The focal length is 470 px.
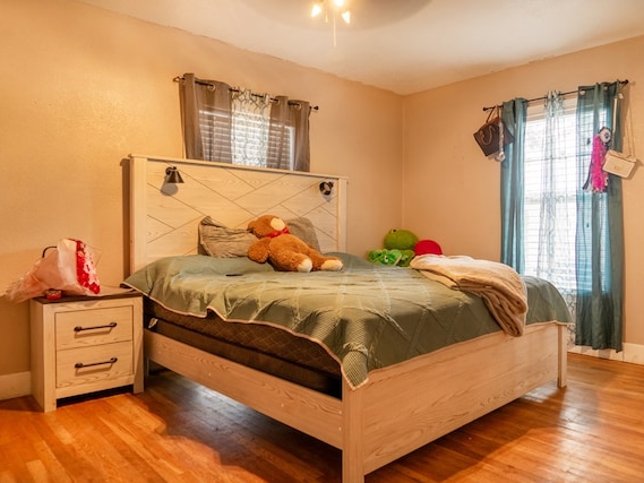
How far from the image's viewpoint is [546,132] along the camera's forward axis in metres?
3.82

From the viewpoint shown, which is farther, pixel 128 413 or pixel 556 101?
pixel 556 101

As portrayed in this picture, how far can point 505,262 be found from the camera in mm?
4051

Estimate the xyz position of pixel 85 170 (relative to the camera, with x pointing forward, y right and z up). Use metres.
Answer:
(2.98, -1.47, 0.44)

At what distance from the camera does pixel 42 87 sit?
2839mm

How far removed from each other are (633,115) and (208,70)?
3.16m

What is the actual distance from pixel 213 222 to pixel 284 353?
1691mm

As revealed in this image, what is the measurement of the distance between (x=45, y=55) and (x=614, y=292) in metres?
4.12

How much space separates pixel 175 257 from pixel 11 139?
1.12 meters

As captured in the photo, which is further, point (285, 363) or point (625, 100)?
point (625, 100)

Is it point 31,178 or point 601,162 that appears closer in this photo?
point 31,178

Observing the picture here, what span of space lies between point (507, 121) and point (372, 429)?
10.8ft

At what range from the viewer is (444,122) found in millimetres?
4611

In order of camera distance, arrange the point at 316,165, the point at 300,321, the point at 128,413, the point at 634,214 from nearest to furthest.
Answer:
1. the point at 300,321
2. the point at 128,413
3. the point at 634,214
4. the point at 316,165

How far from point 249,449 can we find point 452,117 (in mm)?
3633

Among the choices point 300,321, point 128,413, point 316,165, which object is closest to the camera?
point 300,321

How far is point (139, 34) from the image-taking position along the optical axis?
3200 millimetres

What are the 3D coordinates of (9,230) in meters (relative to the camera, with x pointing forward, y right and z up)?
(2.75, -1.78, 0.06)

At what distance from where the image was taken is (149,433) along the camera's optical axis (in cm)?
222

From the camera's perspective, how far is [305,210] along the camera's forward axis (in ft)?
12.9

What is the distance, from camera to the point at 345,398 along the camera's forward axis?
1.59m

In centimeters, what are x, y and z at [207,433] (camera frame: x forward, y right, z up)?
(221, -53, -89)

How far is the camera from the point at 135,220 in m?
3.05
